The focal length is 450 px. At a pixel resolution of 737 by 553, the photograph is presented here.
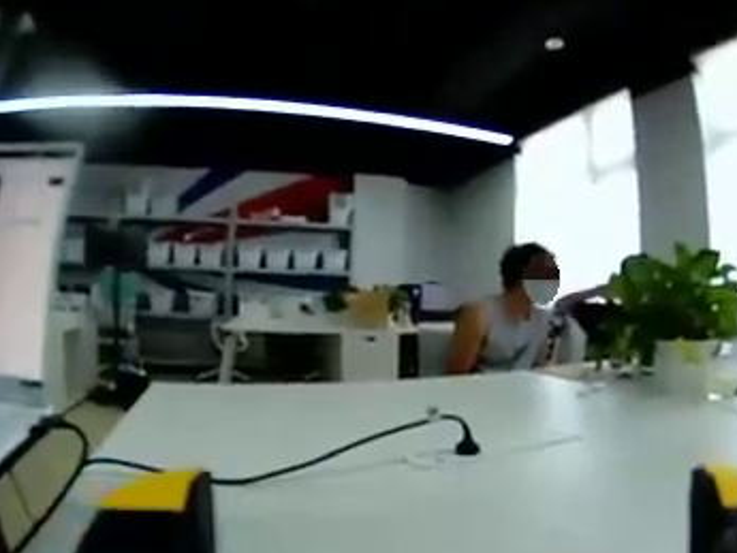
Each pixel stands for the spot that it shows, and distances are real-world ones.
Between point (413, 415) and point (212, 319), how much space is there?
423.4cm

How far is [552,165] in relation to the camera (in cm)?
375.8

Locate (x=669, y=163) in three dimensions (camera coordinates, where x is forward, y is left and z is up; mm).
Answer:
(2457, -2005, 792)

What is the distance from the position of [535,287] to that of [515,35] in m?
1.93

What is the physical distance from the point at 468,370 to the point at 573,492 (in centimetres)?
128.3

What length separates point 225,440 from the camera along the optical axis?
25.37 inches

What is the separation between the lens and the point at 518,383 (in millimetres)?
1127

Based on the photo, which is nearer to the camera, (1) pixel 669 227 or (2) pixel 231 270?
(1) pixel 669 227

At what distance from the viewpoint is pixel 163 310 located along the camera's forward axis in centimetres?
452.2

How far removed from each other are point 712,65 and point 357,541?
10.751 ft

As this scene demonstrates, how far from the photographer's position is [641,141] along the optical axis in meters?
2.69

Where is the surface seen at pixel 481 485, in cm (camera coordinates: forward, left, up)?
(48.8, -12.9, -25.6)

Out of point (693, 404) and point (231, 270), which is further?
point (231, 270)

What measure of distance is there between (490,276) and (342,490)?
4.38m

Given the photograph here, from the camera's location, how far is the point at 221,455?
1.889ft

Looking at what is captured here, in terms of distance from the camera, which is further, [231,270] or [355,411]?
[231,270]

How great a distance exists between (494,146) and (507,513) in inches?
184.42

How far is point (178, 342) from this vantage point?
4.52 meters

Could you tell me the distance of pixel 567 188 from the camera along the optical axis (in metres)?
3.56

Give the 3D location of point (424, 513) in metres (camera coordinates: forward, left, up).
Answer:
(0.424, -0.050, -0.251)

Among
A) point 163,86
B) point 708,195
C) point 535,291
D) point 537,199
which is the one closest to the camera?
point 535,291

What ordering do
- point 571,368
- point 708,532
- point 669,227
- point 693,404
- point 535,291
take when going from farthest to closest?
point 669,227
point 535,291
point 571,368
point 693,404
point 708,532

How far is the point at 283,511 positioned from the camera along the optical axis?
0.42 m
